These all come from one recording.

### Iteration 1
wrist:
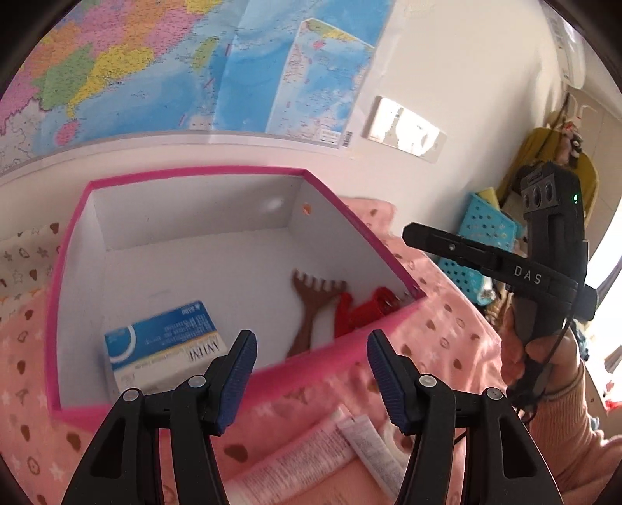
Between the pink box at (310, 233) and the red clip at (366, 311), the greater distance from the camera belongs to the pink box.
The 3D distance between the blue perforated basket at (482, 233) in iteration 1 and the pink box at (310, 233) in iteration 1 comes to 70.6 cm.
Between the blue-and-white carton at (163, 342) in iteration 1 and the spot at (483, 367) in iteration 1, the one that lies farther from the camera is the spot at (483, 367) in iteration 1.

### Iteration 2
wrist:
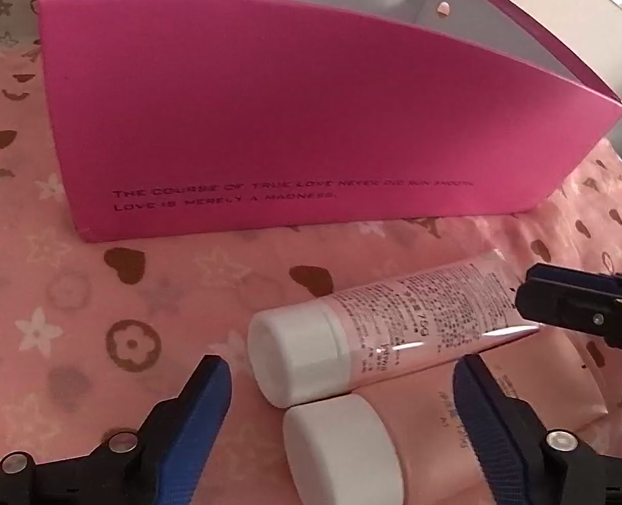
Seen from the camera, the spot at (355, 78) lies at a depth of 12.9 cm.
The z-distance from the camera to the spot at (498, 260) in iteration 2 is 19.7 cm.
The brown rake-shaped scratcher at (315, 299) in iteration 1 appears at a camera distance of 28.7 cm.

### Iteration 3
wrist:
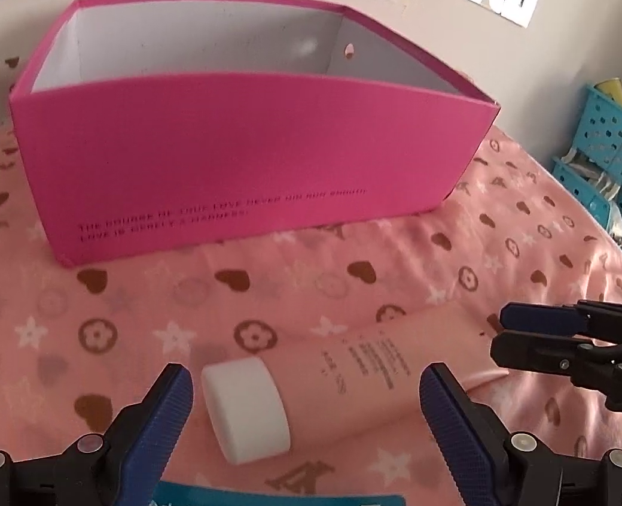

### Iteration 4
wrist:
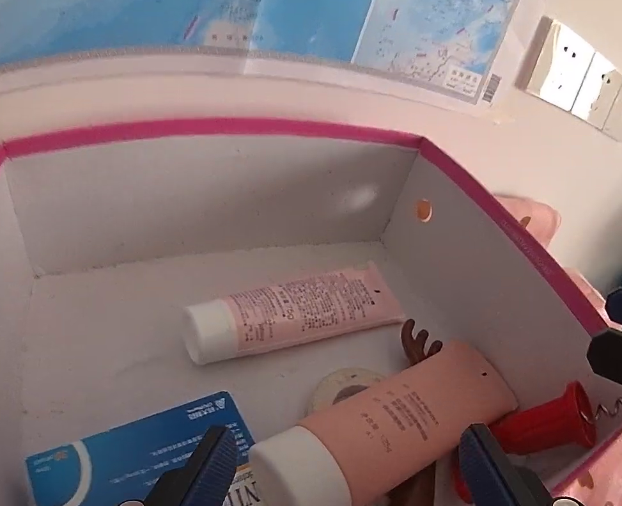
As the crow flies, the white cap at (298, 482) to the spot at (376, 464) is 3.6 cm.
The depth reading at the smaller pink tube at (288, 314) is 22.0 cm.
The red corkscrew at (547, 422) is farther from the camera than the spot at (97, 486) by 3.3 cm.
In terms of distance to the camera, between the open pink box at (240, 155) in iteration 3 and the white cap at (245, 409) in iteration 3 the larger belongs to the open pink box.
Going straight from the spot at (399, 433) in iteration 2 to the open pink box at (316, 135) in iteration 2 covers 10.7 cm.
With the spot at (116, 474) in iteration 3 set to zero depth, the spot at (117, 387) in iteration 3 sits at 8.0 cm.
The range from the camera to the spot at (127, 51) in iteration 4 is 20.7 cm.
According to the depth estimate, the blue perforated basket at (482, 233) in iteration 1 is 68.4 cm from the camera.
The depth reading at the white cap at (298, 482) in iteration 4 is 12.5 cm.
